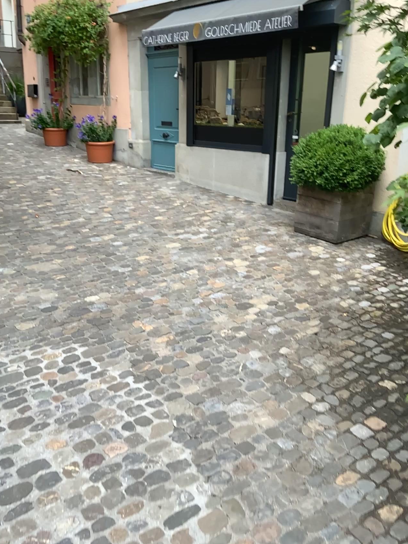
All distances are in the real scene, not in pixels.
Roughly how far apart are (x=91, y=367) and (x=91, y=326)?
0.52 meters

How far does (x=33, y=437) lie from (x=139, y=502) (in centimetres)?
65

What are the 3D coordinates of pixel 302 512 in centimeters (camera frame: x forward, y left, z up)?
(203, -38, -94)

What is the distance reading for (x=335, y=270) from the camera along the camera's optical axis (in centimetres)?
458

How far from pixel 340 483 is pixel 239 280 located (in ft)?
7.51

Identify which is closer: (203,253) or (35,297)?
(35,297)

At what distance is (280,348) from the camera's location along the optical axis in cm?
326

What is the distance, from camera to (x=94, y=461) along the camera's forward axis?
88.2 inches

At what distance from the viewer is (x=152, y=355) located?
3.12 meters

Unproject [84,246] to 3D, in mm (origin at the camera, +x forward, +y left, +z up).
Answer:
(4927, 1140, 241)

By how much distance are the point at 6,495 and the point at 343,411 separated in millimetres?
1610

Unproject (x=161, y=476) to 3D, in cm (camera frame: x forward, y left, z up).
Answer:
(217, 18, -85)

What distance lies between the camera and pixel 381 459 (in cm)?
231

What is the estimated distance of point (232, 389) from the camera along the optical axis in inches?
111

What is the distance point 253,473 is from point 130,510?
54cm

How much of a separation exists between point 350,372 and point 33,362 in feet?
6.01

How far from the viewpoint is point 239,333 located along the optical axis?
3.42 metres

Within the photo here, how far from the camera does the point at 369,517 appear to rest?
6.59 feet

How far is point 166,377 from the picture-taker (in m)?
2.90
